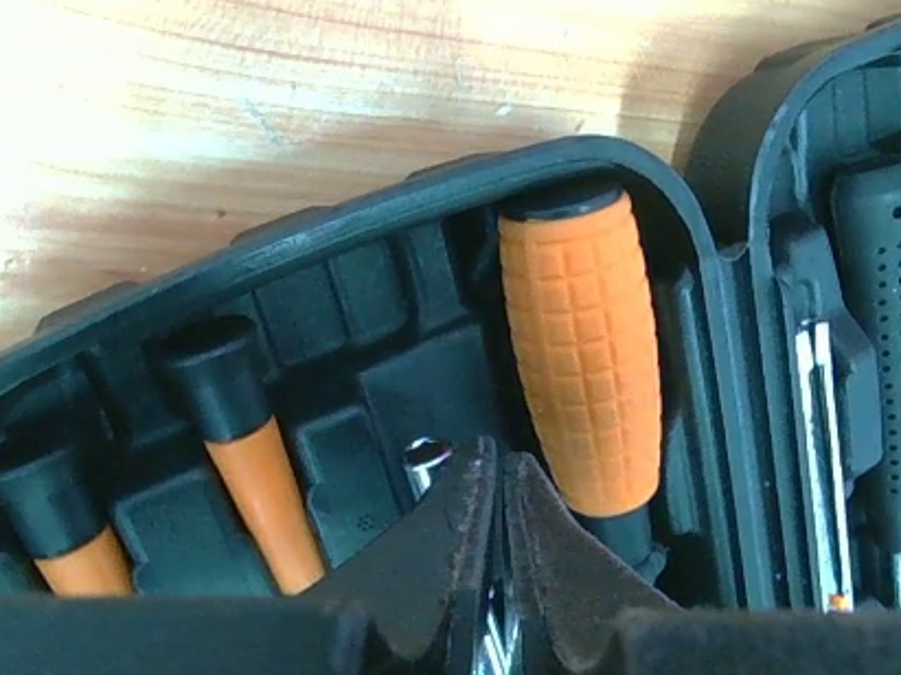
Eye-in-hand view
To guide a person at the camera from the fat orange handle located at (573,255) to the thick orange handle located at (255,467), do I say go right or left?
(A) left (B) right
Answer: A
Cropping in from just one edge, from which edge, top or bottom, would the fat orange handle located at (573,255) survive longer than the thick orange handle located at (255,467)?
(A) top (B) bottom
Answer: B
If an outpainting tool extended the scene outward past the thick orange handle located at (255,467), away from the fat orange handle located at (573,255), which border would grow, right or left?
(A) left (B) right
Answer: A
